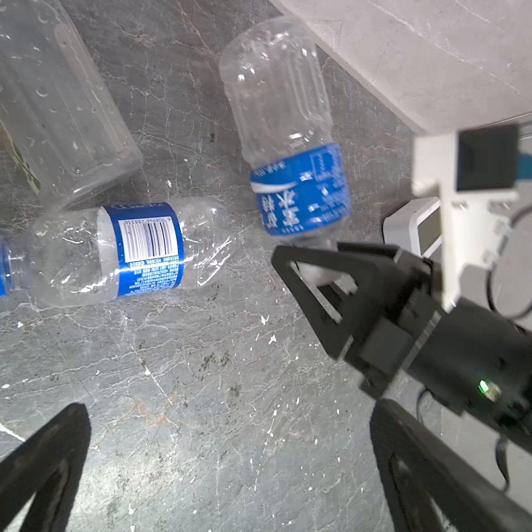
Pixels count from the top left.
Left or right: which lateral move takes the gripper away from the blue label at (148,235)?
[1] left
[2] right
2
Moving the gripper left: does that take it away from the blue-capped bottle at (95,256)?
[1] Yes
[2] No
2
